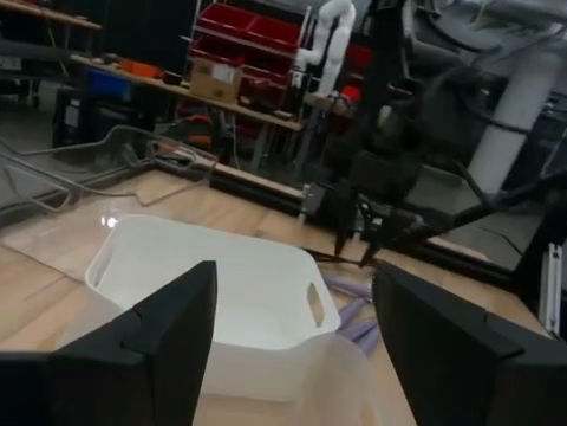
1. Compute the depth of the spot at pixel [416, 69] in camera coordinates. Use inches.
The depth is 18 in.
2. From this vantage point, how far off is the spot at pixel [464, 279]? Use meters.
Estimated at 0.70 m.
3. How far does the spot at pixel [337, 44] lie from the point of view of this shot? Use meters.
It's roughly 2.32 m from the lens.
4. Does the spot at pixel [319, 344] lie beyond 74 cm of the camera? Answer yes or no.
no
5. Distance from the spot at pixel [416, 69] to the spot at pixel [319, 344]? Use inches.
roughly 13 in
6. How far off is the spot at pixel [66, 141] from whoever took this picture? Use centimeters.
About 312 cm.
